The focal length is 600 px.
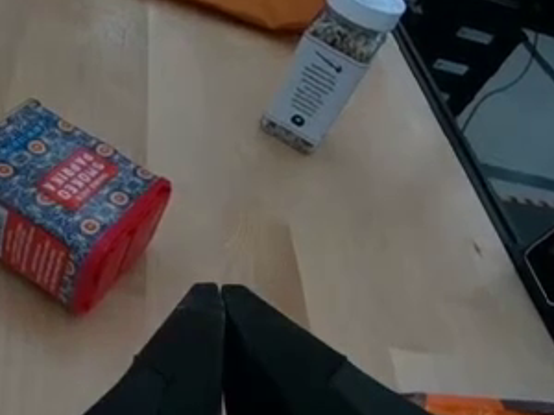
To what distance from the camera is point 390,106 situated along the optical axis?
504 millimetres

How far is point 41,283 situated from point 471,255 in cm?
27.5

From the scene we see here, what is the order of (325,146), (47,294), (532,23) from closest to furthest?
(47,294) < (325,146) < (532,23)

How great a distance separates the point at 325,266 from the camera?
0.345m

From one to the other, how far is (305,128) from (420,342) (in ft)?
0.490

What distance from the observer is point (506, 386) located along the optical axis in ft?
1.118

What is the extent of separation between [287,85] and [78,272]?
0.204 meters

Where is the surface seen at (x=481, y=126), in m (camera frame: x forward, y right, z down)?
(2.282, 0.707, -0.289)

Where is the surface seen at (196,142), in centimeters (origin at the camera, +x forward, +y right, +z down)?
(37.3, -5.1, -4.1)

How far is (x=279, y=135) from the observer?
0.408 metres

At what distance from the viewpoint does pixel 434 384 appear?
0.320m

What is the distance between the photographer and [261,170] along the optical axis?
38.0 cm

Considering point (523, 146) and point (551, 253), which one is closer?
point (551, 253)

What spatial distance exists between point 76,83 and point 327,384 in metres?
0.338

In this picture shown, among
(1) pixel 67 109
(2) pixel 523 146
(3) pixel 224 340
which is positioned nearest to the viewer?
(3) pixel 224 340

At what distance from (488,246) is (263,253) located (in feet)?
0.564

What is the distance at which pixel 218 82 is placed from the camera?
430mm

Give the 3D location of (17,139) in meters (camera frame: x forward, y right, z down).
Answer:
(0.251, -0.115, -0.031)

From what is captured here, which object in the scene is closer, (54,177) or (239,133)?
(54,177)

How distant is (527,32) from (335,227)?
0.568 meters

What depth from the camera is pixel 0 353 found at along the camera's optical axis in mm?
228

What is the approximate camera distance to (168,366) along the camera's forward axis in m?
0.071

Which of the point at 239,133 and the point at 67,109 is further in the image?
the point at 239,133
